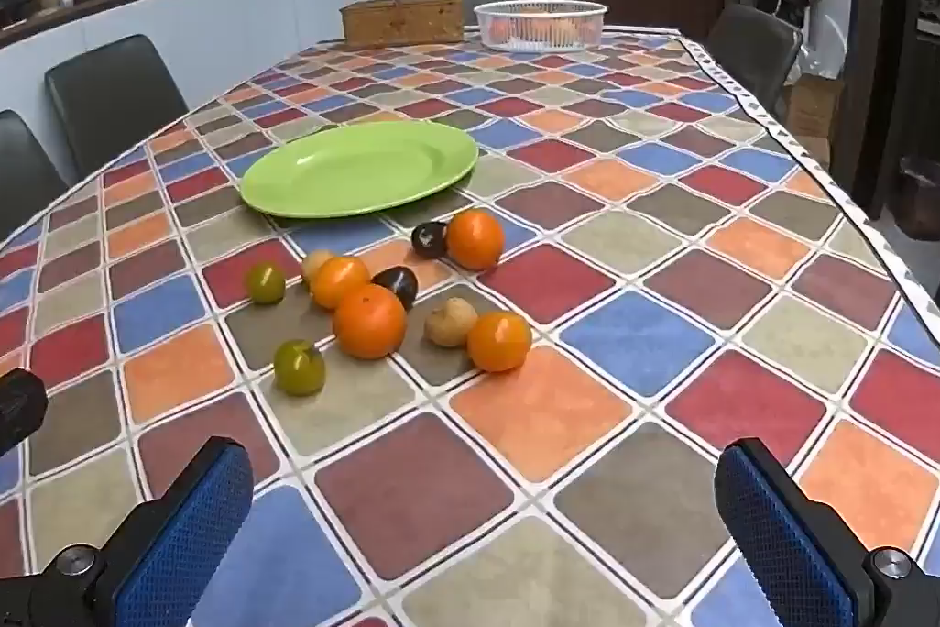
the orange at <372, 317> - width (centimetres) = 3.9
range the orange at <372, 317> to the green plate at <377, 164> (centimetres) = 27.4
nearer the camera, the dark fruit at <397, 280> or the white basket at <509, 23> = dark fruit
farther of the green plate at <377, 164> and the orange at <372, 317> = green plate
